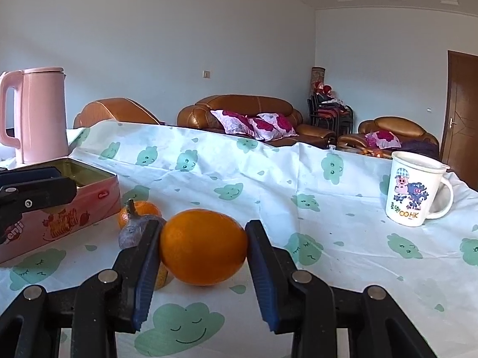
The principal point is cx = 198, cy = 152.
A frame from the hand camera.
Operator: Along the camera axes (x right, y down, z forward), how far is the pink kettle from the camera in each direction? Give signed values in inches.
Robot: (-14.2, -1.9, 19.3)
